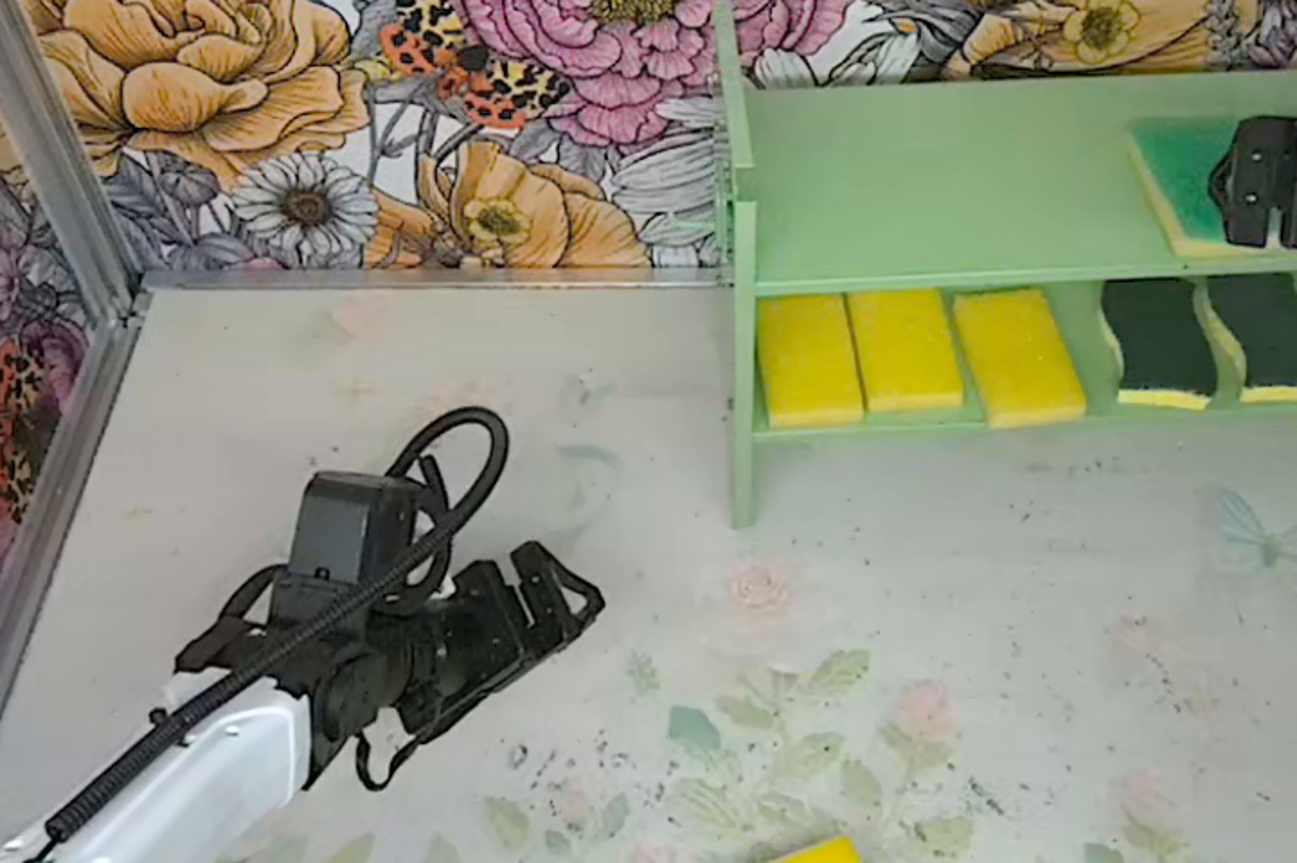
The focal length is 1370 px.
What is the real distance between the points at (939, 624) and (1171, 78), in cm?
49.0
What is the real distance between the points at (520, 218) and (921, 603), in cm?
50.6
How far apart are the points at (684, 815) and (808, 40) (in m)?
0.606
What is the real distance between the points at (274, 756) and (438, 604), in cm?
18.3
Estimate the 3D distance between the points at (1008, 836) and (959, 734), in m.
0.080
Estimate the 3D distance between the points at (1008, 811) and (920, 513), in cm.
25.0
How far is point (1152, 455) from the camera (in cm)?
111.9
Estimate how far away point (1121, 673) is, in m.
0.999
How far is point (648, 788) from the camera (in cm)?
93.2
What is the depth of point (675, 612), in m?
1.024
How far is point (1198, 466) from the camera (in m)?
1.118
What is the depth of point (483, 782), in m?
0.934
